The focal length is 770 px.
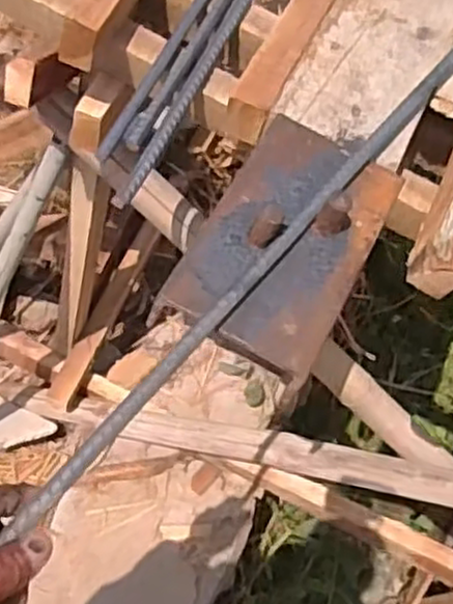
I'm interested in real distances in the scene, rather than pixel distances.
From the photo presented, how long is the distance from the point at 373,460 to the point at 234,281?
722 millimetres

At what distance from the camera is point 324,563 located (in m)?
1.922

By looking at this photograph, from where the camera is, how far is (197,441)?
4.441 ft

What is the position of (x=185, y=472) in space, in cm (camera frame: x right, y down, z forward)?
(-8.3, 33.4, 153.1)

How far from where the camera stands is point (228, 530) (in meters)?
1.509

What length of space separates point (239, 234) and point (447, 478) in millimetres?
717

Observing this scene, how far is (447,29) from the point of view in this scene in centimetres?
72.6

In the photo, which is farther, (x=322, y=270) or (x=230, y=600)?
(x=230, y=600)

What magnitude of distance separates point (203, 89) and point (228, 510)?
100.0 centimetres

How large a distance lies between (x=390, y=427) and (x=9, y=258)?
59.7cm

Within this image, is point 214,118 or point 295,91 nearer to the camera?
point 295,91

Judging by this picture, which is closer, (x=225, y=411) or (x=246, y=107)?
(x=246, y=107)

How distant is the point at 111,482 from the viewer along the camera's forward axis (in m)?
1.509

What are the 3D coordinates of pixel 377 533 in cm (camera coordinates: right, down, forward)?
(28.5, 43.6, 149.6)

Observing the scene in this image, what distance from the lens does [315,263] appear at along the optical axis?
580 millimetres

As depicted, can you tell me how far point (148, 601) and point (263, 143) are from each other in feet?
3.410

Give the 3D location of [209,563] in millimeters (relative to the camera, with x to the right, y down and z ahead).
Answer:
(-33, 486, 1469)

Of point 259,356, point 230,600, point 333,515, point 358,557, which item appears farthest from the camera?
point 358,557

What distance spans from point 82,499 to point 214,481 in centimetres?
25.7

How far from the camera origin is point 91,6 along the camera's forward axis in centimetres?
66.7

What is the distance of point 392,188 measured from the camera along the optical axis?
2.038ft

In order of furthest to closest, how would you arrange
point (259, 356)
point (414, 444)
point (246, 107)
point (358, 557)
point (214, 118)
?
point (358, 557) → point (414, 444) → point (214, 118) → point (246, 107) → point (259, 356)

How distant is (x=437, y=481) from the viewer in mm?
1148
